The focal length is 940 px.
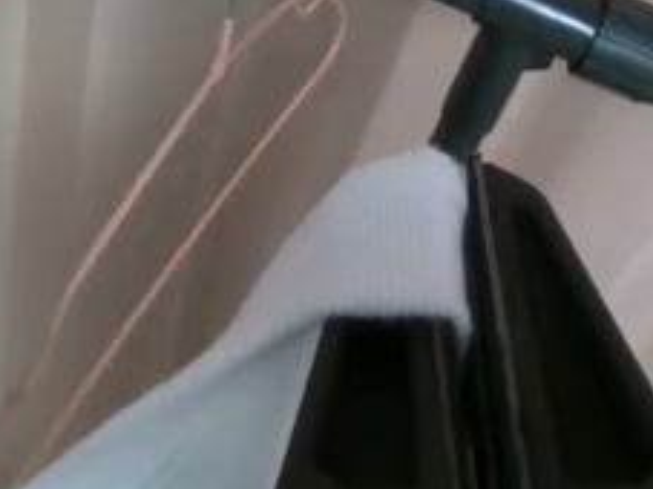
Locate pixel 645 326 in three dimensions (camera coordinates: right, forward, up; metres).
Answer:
(0.278, 0.799, -0.071)

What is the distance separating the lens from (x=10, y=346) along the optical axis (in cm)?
103.6

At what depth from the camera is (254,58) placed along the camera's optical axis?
0.715 metres

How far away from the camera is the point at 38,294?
946 millimetres

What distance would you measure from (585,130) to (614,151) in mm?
28

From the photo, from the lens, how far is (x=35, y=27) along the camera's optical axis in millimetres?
736

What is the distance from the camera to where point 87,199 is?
83.5cm

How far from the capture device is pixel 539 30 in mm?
333

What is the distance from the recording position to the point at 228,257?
877mm

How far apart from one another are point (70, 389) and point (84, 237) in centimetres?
26.5

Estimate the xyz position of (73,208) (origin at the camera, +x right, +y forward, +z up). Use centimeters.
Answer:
(-22.3, 84.8, 3.2)

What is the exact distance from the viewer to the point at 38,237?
88.6cm

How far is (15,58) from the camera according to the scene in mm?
760

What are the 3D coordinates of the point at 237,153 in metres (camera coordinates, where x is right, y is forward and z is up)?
(-0.072, 0.783, 0.075)
